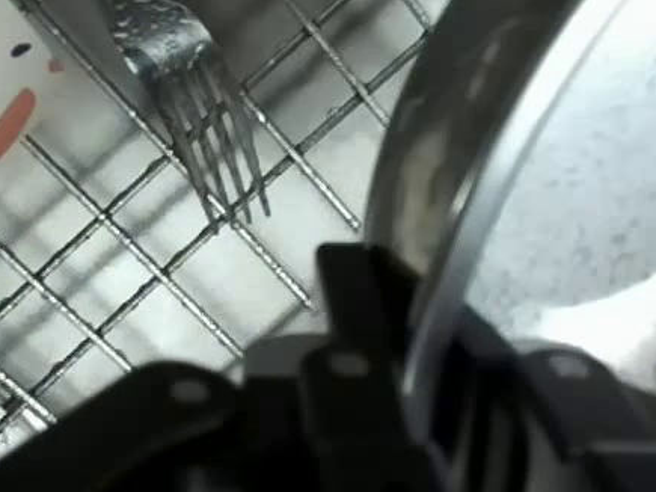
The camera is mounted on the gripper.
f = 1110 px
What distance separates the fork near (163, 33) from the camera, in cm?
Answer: That's 29.7cm.
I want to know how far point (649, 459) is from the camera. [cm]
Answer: It's roughly 10.7cm from the lens.
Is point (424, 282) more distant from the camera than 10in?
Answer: Nope
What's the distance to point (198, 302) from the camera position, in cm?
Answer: Somewhere near 34.7cm.
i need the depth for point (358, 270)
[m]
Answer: About 0.157m.
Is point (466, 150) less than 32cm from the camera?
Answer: Yep
